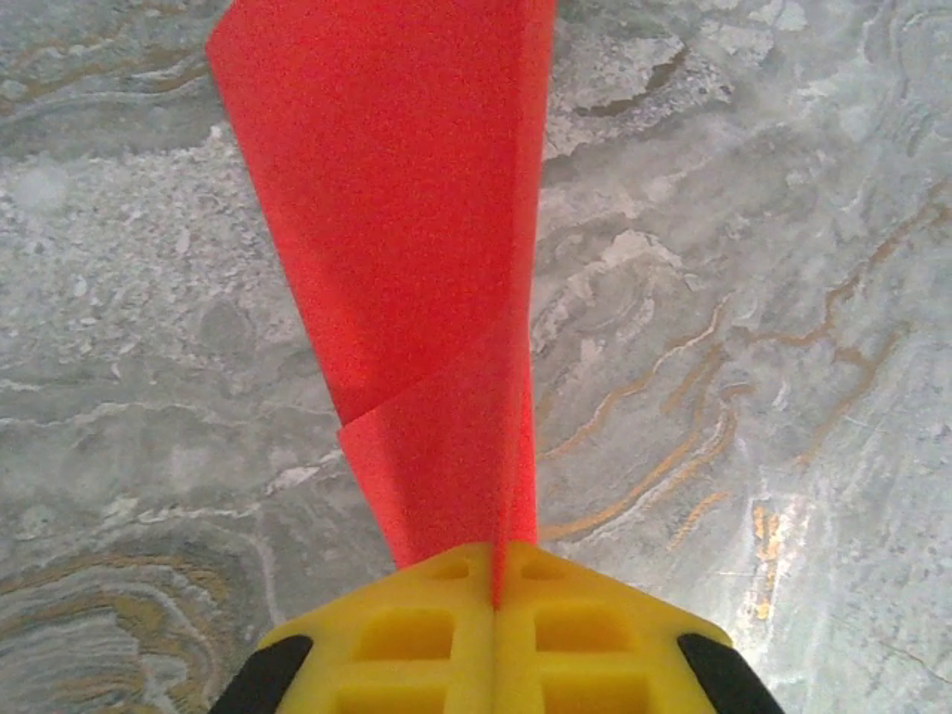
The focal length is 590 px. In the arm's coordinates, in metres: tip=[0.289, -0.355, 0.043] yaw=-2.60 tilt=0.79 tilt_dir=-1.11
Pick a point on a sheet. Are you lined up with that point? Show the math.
Sheet: at (432, 298)
Where the gripper would land if it went straight down: (482, 574)
Error right in the picture ≈ -0.011 m
Error up in the picture ≈ 0.057 m
Picture right, in the arm's axes = (cos(yaw), sin(yaw)) = (cos(-2.60), sin(-2.60)) = (-0.857, -0.516)
Picture up, in the arm's axes = (-sin(yaw), cos(yaw)) = (0.516, -0.857)
Move = error right * picture right + error up * picture up = -0.011 * (-0.857, -0.516) + 0.057 * (0.516, -0.857) = (0.039, -0.043) m
Goal = tip + move = (0.289, -0.355) + (0.039, -0.043) = (0.328, -0.398) m
Length of the move = sqrt(0.039^2 + (-0.043)^2) = 0.058 m
Lined up (within 0.02 m)? 0.058 >= 0.02, so no
